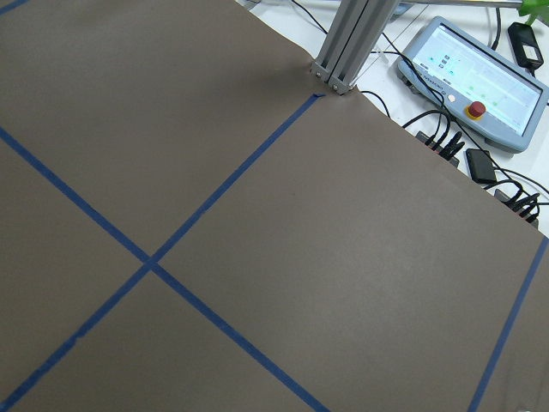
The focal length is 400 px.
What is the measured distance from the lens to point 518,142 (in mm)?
756

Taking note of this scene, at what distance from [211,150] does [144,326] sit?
233mm

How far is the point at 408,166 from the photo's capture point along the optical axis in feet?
1.922

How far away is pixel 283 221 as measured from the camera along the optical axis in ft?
1.658

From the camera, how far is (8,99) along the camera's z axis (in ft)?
1.612

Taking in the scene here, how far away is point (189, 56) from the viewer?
58.1cm

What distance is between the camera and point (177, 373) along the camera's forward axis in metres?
0.408

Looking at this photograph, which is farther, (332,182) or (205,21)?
(205,21)

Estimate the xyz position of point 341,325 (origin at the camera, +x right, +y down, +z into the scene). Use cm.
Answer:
(7.8, 14.2, 46.7)

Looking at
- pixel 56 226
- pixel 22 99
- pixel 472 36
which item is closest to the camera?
pixel 56 226

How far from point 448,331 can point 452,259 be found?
9.8 centimetres

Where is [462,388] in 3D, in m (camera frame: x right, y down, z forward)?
(0.221, 0.217, 0.467)

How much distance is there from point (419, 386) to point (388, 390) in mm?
39

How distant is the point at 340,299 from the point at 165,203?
24.0cm

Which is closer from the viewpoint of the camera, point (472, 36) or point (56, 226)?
point (56, 226)

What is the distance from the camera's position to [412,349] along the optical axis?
0.473 metres

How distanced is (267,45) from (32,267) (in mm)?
449

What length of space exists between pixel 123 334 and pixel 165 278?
0.070 m

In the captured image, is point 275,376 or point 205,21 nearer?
point 275,376

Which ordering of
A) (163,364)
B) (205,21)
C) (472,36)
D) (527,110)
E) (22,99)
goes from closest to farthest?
(163,364)
(22,99)
(205,21)
(527,110)
(472,36)

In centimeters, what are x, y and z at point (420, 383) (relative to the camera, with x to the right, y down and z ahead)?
(16.8, 20.7, 45.9)

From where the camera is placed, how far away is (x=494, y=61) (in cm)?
84.8

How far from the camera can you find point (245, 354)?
1.412 ft
